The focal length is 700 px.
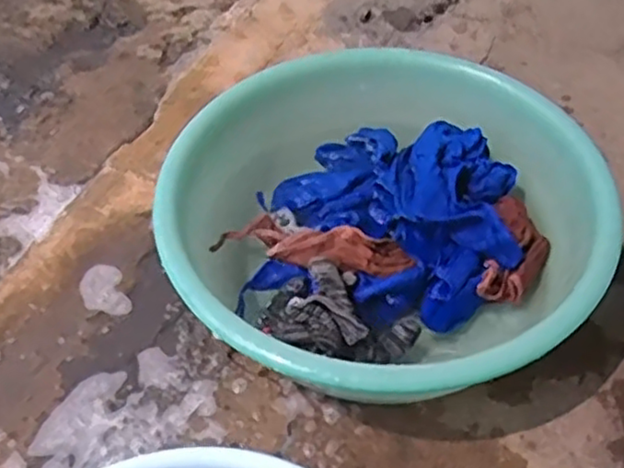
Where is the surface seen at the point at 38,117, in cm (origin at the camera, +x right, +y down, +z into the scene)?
(-31.3, -13.4, 81.1)

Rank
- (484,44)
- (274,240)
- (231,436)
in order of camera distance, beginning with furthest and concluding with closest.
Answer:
(484,44)
(274,240)
(231,436)

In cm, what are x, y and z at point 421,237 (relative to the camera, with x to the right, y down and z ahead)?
(9.6, 0.3, 60.3)

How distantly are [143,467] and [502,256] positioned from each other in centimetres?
32.9

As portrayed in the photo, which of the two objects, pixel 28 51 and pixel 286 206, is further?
pixel 28 51

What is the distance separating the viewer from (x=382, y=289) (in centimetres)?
55.8

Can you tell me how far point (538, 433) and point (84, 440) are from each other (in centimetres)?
35.6

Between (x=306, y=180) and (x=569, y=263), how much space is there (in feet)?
0.799

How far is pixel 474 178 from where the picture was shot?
0.611 meters

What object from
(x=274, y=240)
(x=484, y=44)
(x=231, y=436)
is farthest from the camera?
(x=484, y=44)

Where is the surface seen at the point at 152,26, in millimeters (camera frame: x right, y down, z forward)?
(-209, -273, 926)

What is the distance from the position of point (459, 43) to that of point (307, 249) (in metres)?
0.427

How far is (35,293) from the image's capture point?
63.4cm

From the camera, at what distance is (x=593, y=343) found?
595mm

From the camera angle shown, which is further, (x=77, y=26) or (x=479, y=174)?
(x=77, y=26)

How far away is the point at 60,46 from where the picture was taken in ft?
3.000

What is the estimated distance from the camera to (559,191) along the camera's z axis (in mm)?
590

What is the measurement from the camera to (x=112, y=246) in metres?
0.671

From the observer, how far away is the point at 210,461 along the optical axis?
426 mm

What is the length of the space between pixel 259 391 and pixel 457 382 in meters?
0.186

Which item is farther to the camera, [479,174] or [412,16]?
[412,16]

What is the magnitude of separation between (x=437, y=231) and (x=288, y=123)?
0.190 metres

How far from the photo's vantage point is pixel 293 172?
0.690 metres
